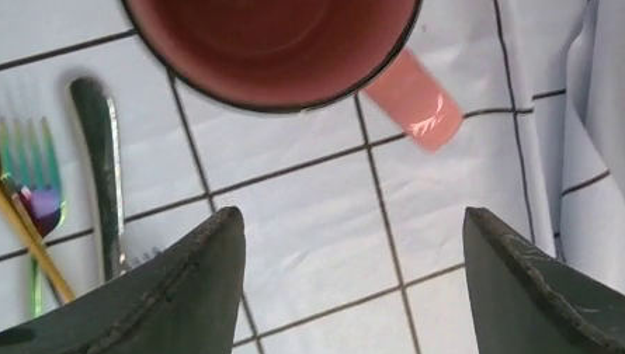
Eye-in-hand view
> What's the depth of the spot at pixel column 209, row 125 in this frame? Roughly is fine.
Around 290 millimetres.
> How far off is the spot at pixel column 290, row 87 from whoever took this picture? Roughly is fine.
Around 188 millimetres.
> Which lies at the greater depth: the spot at pixel column 205, row 76 or the spot at pixel column 232, row 37?
The spot at pixel column 232, row 37.
> Say the depth of the spot at pixel column 179, row 62. Roughly is fine.
Around 171 millimetres.
> How far off is the spot at pixel column 254, row 96 from whoever took this picture? Roughly is fine.
Around 178 millimetres.
> Camera-to-spot at pixel column 318, row 152 range? Roughly is fine.
Around 302 millimetres.
> Report the point-to-point distance between the spot at pixel column 179, row 62 and the spot at pixel column 232, row 37. Roughly is fine.
Around 113 millimetres.
> How distant is the spot at pixel column 254, row 96 from the spot at pixel column 318, row 152? Roughly is fine.
Around 127 millimetres.
